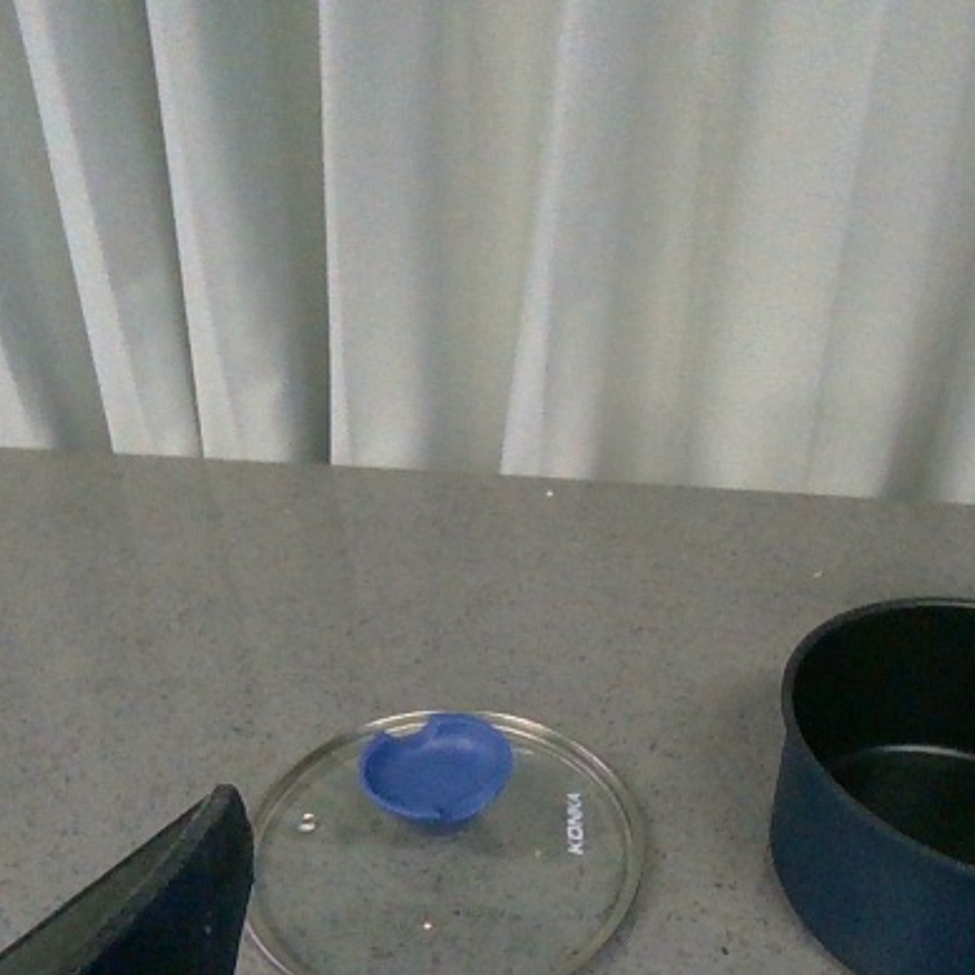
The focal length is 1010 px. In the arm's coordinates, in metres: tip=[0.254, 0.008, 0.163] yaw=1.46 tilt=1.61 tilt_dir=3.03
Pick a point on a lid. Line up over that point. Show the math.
Lid: at (448, 860)
Going straight down, the gripper lands: below the picture
Error right in the picture ≈ -0.045 m
Error up in the picture ≈ 0.242 m
Picture right, in the arm's axes = (cos(yaw), sin(yaw)) = (cos(1.46), sin(1.46)) = (0.111, 0.994)
Picture up, in the arm's axes = (-sin(yaw), cos(yaw)) = (-0.994, 0.111)
Move = error right × picture right + error up × picture up = -0.045 × (0.111, 0.994) + 0.242 × (-0.994, 0.111) = (-0.246, -0.018) m
Target = tip + move = (0.254, 0.008) + (-0.246, -0.018) = (0.008, -0.010) m
Distance to move = √((-0.246)² + (-0.018)²) = 0.247 m
Lined up before moving (within 0.02 m)? 0.247 ≥ 0.02, so no
